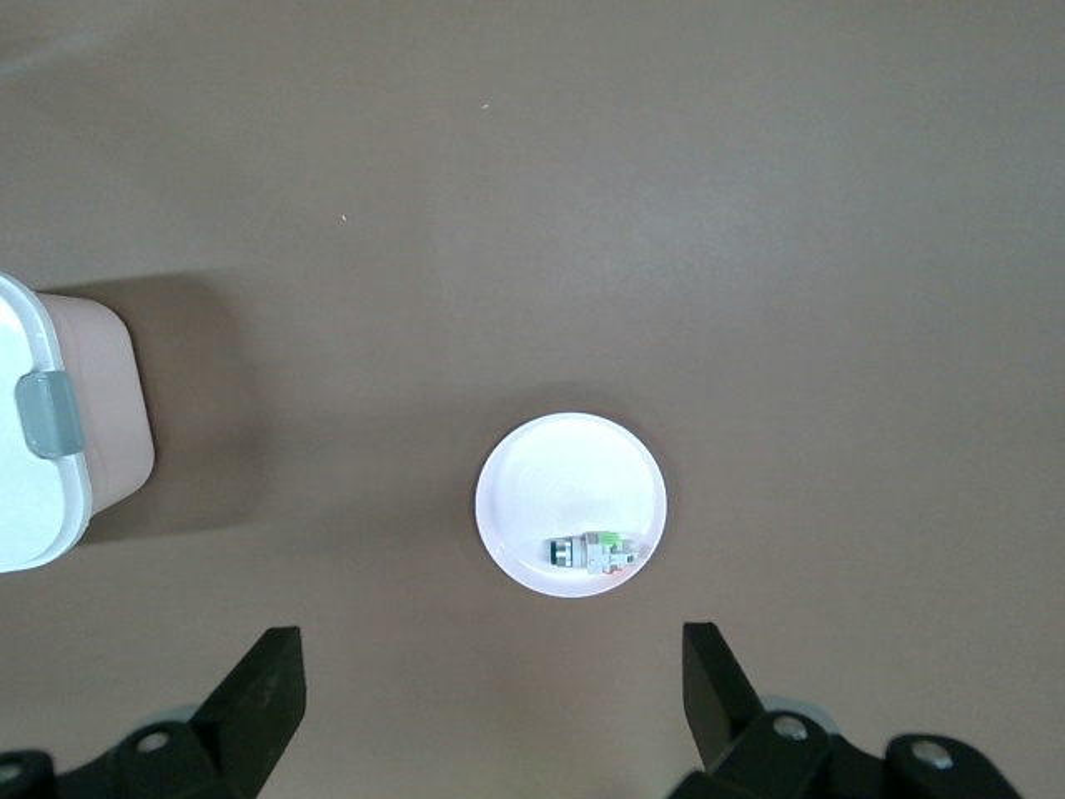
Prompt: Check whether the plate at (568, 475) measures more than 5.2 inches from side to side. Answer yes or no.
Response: yes

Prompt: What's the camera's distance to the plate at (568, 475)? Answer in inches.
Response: Close to 24.8 inches.

